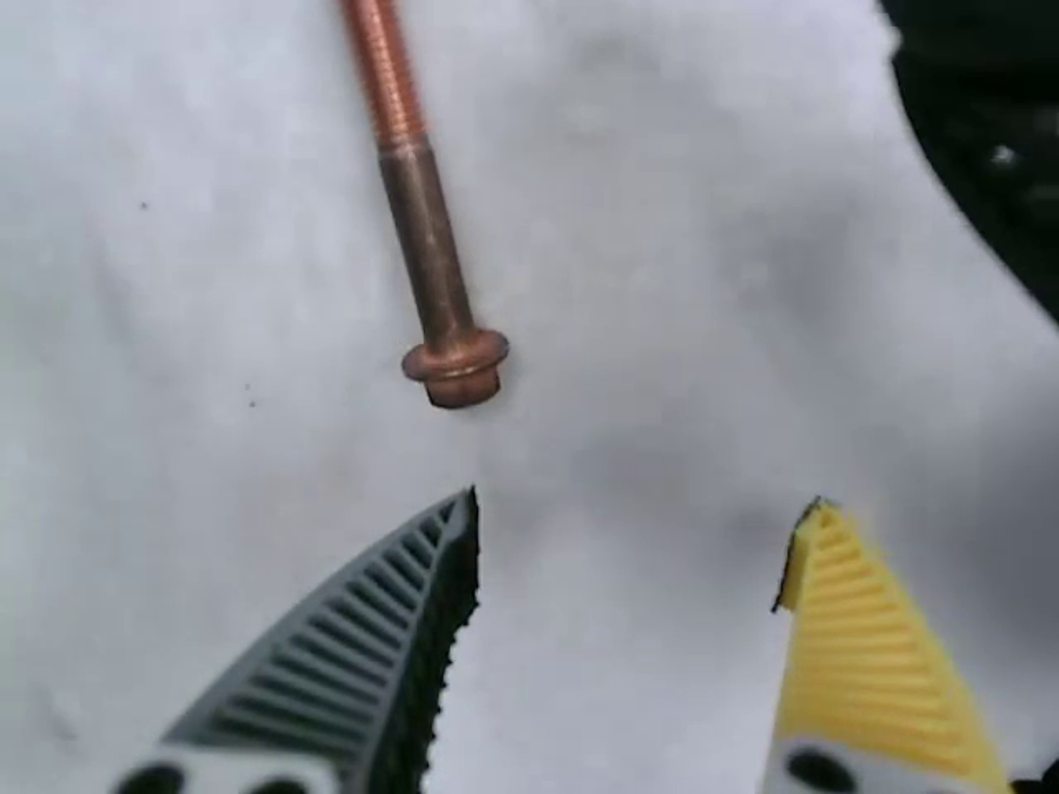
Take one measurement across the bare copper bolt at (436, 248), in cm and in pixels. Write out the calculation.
True size ≈ 6.3 cm
Opposite edges: (402, 39), (463, 406)
Apparent size = √((463 − 402)² + (406 − 39)²) = 372 px
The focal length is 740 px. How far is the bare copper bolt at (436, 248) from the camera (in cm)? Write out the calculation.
Distance from the camera = focal length × true size ÷ apparent size = 740 × 6.3 ÷ 372 = 12.5 cm
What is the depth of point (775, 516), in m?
0.177
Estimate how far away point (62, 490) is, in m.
0.167
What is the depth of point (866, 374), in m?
0.159
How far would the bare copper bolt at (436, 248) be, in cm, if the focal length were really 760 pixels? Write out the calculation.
Distance from the camera = focal length × true size ÷ apparent size = 760 × 6.3 ÷ 372 = 12.9 cm
